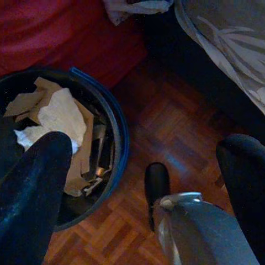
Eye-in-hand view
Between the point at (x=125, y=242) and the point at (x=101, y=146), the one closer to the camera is the point at (x=101, y=146).
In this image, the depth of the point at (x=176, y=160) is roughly 60.9 cm.
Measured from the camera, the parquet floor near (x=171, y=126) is 61.6 cm away.
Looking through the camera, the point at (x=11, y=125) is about 43.0 cm away.
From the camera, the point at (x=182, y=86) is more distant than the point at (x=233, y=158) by 52.7 cm.
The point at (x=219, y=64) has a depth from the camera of 36.0 cm.
